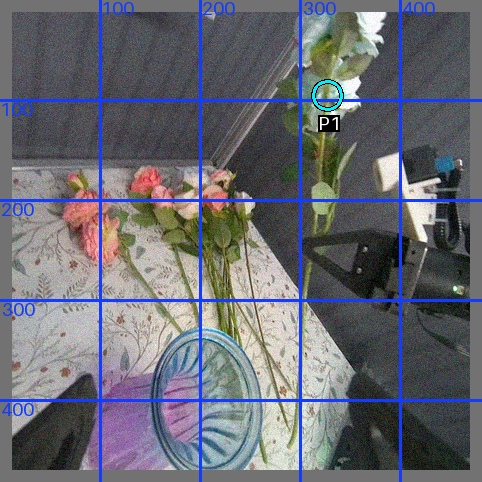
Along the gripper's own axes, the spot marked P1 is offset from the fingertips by 10 cm to the right, 9 cm up and 21 cm forward.
